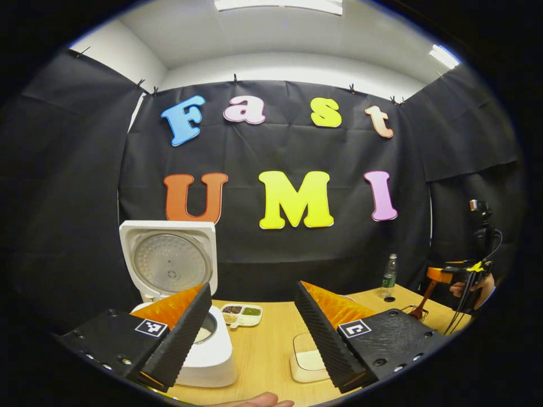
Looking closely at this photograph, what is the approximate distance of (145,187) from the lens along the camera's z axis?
723mm

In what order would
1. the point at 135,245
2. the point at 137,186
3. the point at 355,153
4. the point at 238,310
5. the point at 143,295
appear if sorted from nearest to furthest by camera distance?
the point at 135,245
the point at 143,295
the point at 238,310
the point at 137,186
the point at 355,153

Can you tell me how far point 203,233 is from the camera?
361 mm

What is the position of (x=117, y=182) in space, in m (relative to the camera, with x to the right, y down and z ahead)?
(-0.750, -0.121, 0.640)

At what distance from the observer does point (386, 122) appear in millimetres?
821

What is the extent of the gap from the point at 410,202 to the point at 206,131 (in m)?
1.130

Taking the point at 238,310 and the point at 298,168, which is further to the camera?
the point at 298,168

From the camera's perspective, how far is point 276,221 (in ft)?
2.596

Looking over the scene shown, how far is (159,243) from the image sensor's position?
332 mm

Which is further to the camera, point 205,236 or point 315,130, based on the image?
point 315,130

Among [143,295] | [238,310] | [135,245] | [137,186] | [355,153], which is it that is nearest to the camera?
[135,245]

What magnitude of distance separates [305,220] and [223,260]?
0.413 m

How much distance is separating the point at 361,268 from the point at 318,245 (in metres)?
0.263

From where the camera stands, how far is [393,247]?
0.724m

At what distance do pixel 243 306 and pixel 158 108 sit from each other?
1.271m

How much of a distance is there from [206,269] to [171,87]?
4.231ft

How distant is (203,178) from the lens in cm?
79.7

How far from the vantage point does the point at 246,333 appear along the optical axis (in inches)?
16.18

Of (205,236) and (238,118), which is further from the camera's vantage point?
(238,118)

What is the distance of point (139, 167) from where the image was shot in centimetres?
72.2

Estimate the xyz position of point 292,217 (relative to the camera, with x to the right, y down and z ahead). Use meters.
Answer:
(0.095, 0.070, 0.798)

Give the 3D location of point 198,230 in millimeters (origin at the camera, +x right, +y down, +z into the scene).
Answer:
(-155, 66, 356)

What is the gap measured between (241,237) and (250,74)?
3.749 feet
